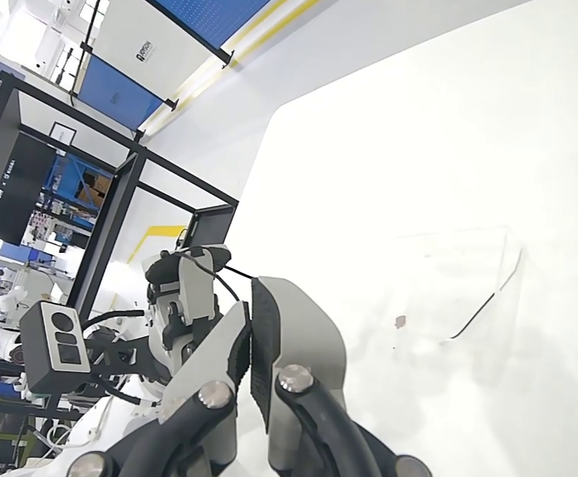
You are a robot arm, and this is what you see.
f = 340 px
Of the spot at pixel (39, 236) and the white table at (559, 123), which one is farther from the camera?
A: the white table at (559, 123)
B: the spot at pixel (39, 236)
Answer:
B
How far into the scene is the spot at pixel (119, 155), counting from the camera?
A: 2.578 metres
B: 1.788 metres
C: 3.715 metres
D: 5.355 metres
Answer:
C
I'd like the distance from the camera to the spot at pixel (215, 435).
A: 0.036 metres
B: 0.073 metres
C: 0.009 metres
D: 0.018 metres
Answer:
B
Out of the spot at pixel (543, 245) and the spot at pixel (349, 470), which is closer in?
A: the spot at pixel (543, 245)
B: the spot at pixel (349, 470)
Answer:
B
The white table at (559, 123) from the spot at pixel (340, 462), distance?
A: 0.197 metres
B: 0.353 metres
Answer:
B
